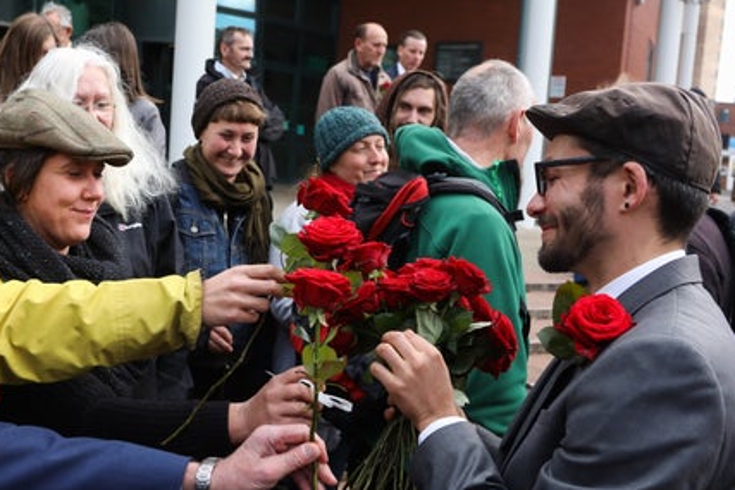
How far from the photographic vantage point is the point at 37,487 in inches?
61.6

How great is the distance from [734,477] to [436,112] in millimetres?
3113

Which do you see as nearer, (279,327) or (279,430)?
(279,430)

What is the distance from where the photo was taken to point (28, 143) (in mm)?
2102

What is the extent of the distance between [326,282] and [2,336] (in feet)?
2.24

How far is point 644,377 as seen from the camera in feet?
5.25

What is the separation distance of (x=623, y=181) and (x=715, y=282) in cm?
135

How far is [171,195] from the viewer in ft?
12.3

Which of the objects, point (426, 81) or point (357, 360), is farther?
point (426, 81)

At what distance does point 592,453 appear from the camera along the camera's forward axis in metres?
1.60

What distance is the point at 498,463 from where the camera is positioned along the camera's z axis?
201cm

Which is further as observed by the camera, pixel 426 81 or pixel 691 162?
pixel 426 81

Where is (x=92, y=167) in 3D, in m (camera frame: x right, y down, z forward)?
(-0.71, -0.20, 2.20)

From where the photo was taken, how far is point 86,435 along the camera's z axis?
1972mm

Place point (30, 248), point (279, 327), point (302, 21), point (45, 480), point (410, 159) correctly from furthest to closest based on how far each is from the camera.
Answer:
1. point (302, 21)
2. point (279, 327)
3. point (410, 159)
4. point (30, 248)
5. point (45, 480)

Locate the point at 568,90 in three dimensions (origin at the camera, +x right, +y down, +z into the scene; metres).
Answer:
(3.92, -3.03, 17.74)

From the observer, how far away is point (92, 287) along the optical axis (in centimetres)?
188

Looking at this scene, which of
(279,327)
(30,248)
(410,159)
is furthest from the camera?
(279,327)

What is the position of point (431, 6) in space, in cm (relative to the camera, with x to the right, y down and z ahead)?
(120, -461, 1724)

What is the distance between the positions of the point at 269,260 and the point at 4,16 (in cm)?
1053

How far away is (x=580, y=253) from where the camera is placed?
1.92 metres

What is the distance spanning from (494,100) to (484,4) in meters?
14.5

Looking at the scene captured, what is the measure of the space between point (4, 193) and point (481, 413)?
1543mm
